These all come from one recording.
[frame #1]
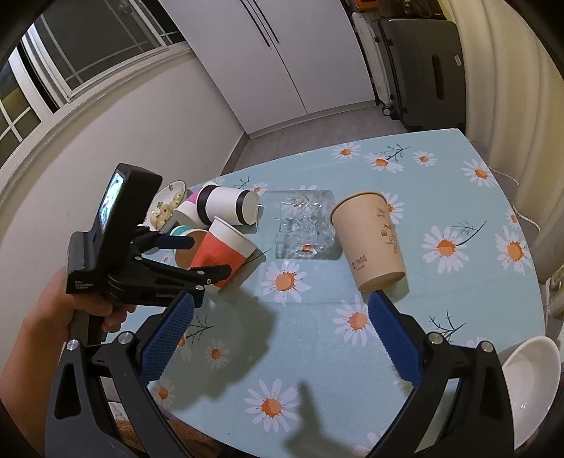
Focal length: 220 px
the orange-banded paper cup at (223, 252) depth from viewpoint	10.6 in
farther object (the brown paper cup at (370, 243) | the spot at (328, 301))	the spot at (328, 301)
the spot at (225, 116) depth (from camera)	54.0 in
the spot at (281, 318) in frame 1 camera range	9.4 in
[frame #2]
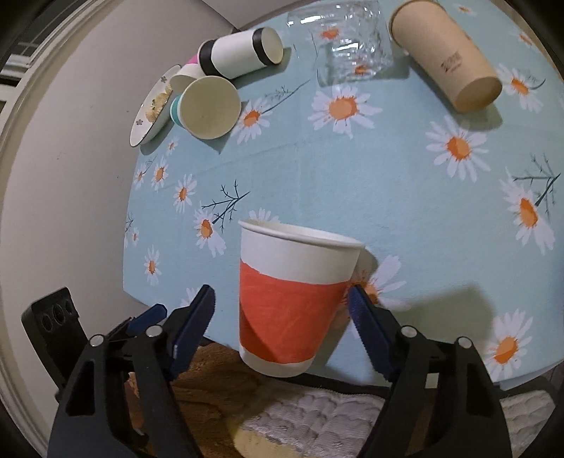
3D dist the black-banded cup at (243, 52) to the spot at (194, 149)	5.8 in
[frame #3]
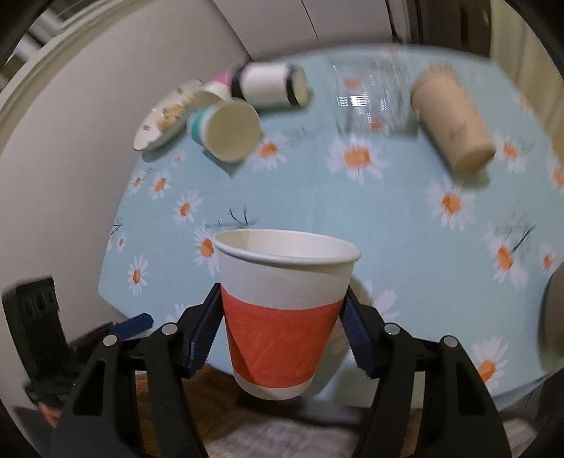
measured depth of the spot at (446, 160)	6.2 in
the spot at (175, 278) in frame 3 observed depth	9.4 in
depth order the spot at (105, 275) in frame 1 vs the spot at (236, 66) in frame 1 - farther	the spot at (236, 66) in frame 1
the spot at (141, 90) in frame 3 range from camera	22.5 in
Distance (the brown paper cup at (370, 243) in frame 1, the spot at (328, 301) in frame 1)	3.3 in
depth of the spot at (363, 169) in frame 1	12.5 in
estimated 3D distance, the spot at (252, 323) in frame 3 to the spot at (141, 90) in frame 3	36.6 in
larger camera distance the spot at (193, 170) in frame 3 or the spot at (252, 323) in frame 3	the spot at (193, 170) in frame 3
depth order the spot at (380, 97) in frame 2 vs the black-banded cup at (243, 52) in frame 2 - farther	the black-banded cup at (243, 52) in frame 2
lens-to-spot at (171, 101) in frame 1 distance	36.1 in
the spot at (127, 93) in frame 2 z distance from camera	21.0 in
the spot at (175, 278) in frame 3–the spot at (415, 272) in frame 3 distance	10.0 in
